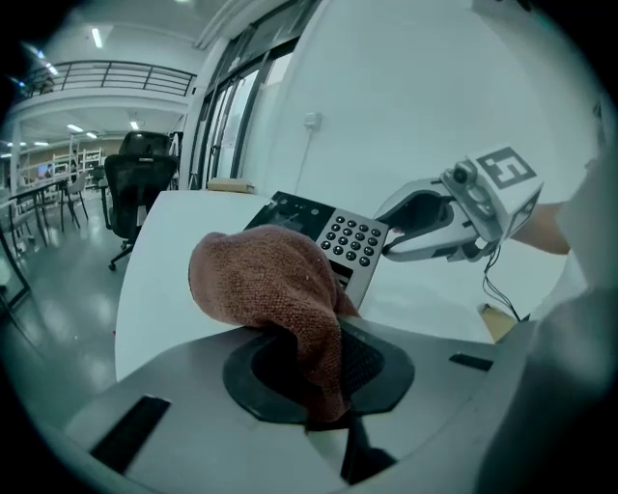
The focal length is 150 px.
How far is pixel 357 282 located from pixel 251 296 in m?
0.094

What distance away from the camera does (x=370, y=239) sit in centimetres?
14.1

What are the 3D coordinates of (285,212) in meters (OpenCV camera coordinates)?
(-0.030, -0.038, 0.168)

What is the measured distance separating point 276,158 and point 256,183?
0.780 feet

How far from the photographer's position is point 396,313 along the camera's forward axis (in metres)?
0.255

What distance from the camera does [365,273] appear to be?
0.420ft

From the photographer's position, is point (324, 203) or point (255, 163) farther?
point (255, 163)

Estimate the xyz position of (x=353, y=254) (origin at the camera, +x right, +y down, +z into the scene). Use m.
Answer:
(0.041, 0.009, 0.137)

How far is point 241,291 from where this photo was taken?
0.066 metres

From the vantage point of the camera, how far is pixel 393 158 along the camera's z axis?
0.487 meters

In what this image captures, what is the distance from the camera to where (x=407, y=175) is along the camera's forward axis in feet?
1.537

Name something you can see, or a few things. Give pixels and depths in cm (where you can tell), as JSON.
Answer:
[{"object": "flat tan box", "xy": [231, 184], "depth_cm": 82.3}, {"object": "black office chair", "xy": [143, 168]}, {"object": "small socket plate", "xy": [311, 122], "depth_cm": 64.2}]

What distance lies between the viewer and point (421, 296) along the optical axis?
0.315m

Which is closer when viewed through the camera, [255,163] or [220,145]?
[255,163]

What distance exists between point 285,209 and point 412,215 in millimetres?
164

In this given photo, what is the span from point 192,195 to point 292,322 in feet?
2.539

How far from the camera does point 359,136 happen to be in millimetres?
543

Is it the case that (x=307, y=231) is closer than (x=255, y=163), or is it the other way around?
(x=307, y=231)
